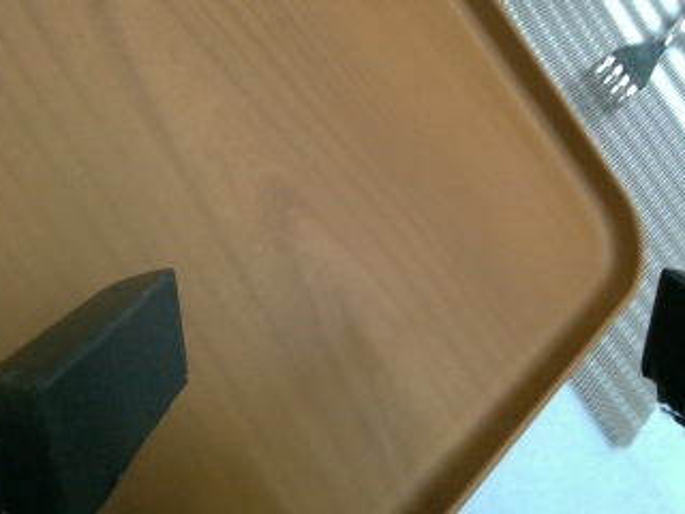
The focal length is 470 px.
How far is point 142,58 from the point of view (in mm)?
145

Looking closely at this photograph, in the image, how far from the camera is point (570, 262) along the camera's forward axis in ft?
0.602

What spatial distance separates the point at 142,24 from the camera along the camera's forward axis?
0.147m

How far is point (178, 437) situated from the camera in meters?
0.128

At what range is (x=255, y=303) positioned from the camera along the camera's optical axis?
14.1 centimetres

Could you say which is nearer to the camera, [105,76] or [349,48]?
[105,76]

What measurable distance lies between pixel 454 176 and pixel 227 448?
0.391 ft

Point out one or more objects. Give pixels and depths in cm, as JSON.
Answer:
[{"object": "fork", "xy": [632, 65], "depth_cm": 22.6}, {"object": "tray", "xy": [240, 215], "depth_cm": 14.5}]

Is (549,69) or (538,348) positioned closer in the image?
(538,348)

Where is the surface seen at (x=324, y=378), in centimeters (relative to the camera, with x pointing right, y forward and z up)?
(-0.5, 14.3, -3.7)

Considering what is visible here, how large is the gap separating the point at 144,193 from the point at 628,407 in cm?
19.7

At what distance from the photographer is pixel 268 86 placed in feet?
0.512

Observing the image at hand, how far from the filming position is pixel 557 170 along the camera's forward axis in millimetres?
190

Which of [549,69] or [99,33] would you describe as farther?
[549,69]

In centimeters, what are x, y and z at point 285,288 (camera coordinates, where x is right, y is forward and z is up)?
(-1.7, 14.5, -1.0)

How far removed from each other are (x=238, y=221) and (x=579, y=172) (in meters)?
0.143

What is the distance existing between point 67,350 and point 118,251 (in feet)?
0.249

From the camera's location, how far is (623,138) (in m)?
0.213
